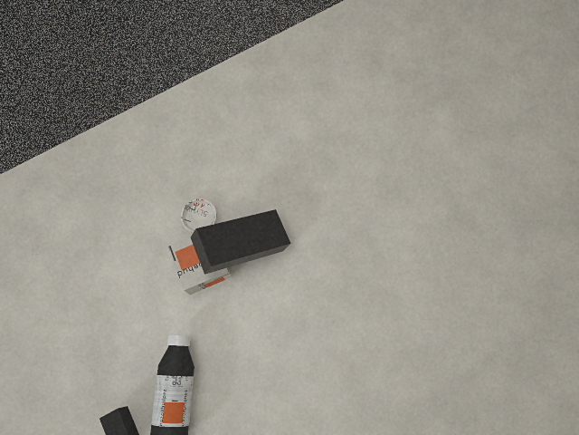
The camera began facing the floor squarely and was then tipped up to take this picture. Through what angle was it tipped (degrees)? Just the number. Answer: 17
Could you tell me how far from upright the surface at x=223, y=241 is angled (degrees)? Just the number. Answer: 63
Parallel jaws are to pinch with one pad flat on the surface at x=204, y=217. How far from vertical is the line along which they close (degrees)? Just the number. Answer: 0
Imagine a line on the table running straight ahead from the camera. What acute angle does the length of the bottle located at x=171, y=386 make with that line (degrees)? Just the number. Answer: 6
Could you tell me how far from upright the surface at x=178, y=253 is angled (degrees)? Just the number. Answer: 90
